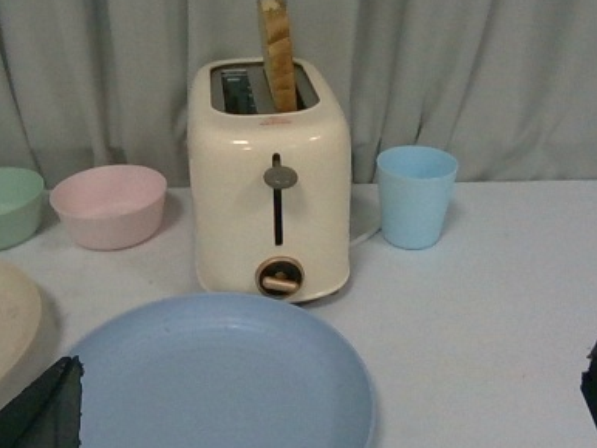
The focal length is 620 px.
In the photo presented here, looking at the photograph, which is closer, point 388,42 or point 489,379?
point 489,379

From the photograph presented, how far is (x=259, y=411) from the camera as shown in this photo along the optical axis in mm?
425

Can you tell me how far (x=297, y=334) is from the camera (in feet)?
1.562

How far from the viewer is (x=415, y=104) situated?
26.18 inches

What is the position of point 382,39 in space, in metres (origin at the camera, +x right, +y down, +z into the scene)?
(0.085, -0.189, 0.634)

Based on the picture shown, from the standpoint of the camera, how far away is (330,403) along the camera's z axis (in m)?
0.426

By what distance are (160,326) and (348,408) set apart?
16.5 cm

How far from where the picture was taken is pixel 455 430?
1.392 feet

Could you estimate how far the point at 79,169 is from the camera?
0.698 m

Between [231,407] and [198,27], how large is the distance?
1.209 feet

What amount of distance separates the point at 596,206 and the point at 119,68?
537 mm

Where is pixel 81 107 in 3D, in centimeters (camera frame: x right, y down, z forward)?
(-23.3, -12.5, 64.6)

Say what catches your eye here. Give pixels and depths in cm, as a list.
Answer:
- blue plate [214, 420]: 41.8 cm

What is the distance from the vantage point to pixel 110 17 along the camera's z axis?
0.588m

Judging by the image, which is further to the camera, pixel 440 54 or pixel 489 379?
pixel 440 54

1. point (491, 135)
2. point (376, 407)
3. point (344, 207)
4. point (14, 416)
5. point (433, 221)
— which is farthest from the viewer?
point (491, 135)

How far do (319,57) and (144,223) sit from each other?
24.1 centimetres

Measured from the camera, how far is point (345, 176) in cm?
49.8
